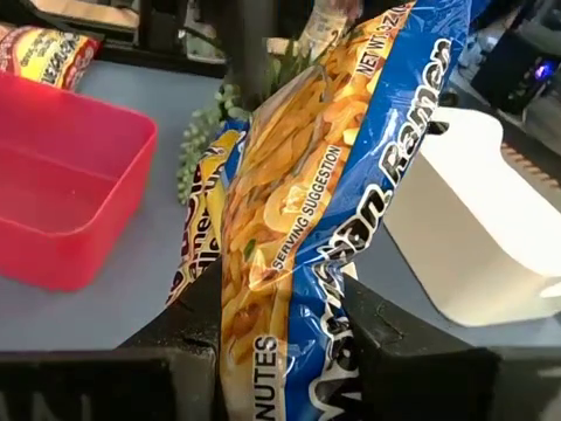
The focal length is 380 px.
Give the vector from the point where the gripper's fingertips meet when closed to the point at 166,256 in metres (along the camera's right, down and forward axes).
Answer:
(-0.081, 0.016, 0.159)

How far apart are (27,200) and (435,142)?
1.252 ft

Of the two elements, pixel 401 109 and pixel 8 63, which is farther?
pixel 8 63

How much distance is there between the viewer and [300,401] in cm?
7.0

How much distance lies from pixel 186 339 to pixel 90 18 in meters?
0.55

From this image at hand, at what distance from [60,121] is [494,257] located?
1.042ft

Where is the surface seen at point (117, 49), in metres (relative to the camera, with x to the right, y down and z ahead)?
(-0.193, -0.190, 0.430)

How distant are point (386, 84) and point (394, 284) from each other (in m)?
0.26

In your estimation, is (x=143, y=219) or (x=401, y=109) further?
(x=143, y=219)

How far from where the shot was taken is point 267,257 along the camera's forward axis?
7.8 cm

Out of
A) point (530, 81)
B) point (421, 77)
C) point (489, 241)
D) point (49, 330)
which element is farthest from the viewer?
point (530, 81)

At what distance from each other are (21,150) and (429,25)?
1.026 ft

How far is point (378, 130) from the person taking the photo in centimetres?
8.6

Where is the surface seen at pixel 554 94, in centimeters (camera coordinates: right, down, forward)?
(211.3, -90.3, 316.7)

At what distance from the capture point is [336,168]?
8.4 cm

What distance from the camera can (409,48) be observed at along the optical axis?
0.304 feet

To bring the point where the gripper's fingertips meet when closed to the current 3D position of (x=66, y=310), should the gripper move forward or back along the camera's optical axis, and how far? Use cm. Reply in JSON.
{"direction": "forward", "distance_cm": 10.9}

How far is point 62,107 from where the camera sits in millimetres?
265

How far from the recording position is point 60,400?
0.108 ft

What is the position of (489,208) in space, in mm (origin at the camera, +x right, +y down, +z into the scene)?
(200, -2, 390)

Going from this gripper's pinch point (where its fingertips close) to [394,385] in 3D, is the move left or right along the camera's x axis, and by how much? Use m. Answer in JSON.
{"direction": "right", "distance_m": 0.017}

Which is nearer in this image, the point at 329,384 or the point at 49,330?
the point at 329,384

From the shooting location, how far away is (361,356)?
0.07 meters

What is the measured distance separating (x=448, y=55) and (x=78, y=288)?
0.23m

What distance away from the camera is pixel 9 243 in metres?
0.19

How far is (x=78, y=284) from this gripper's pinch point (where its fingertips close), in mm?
171

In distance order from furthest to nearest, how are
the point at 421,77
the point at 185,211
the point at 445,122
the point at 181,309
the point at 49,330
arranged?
the point at 445,122, the point at 185,211, the point at 49,330, the point at 421,77, the point at 181,309
